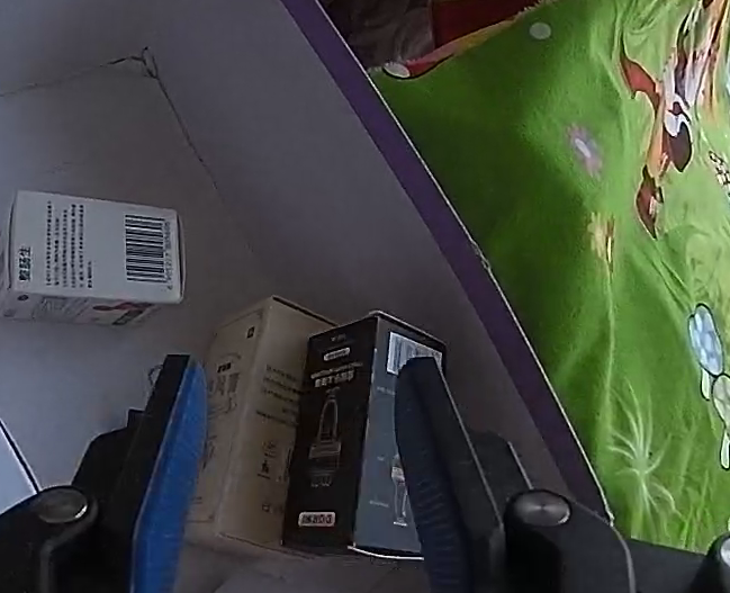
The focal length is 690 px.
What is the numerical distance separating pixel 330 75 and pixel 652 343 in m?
0.203

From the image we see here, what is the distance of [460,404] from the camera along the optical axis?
276 millimetres

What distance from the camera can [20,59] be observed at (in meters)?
0.258

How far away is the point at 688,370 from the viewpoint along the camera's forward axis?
33.5 cm

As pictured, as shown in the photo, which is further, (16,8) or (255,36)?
(255,36)

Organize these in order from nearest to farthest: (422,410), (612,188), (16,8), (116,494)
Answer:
(116,494), (422,410), (16,8), (612,188)

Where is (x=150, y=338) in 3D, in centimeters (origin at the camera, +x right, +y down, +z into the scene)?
(-9.1, 1.9, 28.5)

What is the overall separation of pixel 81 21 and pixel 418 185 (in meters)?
0.161

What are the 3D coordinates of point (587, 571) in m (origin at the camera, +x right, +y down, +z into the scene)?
(0.026, 0.032, 0.073)

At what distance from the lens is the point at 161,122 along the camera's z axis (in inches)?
12.63

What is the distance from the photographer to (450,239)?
0.841ft

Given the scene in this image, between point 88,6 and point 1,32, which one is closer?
point 1,32

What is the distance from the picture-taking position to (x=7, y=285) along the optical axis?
0.224 m

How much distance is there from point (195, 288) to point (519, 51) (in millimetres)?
176

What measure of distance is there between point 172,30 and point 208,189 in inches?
3.09

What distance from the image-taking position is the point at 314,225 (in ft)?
0.969

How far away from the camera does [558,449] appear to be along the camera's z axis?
0.260 metres

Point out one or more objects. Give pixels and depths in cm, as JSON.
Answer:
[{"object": "black carton", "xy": [365, 440], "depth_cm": 23.1}, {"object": "green cartoon bedspread", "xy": [646, 260], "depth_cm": 34.3}, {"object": "beige carton", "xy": [252, 418], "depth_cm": 25.2}, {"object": "barcoded white carton", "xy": [89, 260], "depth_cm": 24.1}]
